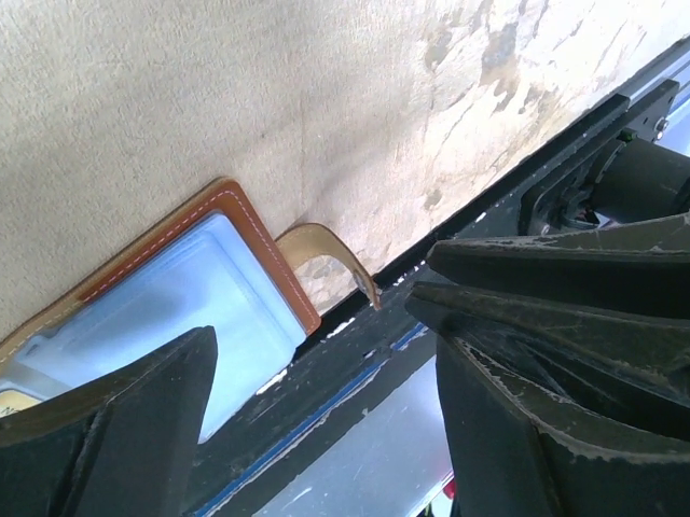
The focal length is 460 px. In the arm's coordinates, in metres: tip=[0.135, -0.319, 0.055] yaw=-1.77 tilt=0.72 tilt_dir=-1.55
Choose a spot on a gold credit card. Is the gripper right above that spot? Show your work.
Gold credit card: at (10, 401)
Going straight down, the gripper lands at: (258, 277)
Offset right in the picture ≈ -0.083 m
Offset up in the picture ≈ -0.003 m
Picture right, in the arm's axes = (cos(yaw), sin(yaw)) = (cos(-1.77), sin(-1.77)) = (-0.198, -0.980)
Picture up, in the arm's axes = (-sin(yaw), cos(yaw)) = (0.980, -0.198)
Move = offset right × picture right + offset up × picture up = -0.083 × (-0.198, -0.980) + (-0.003) × (0.980, -0.198) = (0.013, 0.082) m
New position = tip + move = (0.135, -0.319) + (0.013, 0.082) = (0.148, -0.237) m
Length of the move = √(0.013² + 0.082²) = 0.083 m
Lined up (within 0.02 m)? 0.083 ≥ 0.02, so no
